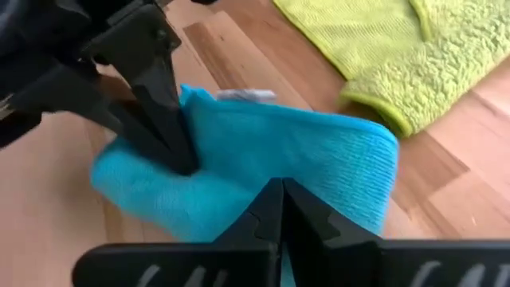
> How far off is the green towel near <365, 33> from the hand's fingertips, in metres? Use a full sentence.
The gap from the gripper tips to the green towel near <365, 33> is around 0.161 m.
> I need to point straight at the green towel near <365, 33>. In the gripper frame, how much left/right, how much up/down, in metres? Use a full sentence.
The sideways and vertical offset from the gripper's axis to the green towel near <365, 33> is 0.074 m to the right and 0.067 m up.
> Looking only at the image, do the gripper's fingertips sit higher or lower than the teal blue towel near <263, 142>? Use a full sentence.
The gripper's fingertips are lower in the image.
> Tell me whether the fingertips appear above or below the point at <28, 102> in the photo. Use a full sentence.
In the photo, the fingertips are below the point at <28, 102>.
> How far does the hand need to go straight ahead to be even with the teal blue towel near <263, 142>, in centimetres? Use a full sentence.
The fingertips would draw level with the teal blue towel near <263, 142> after a forward move of 2.3 cm.
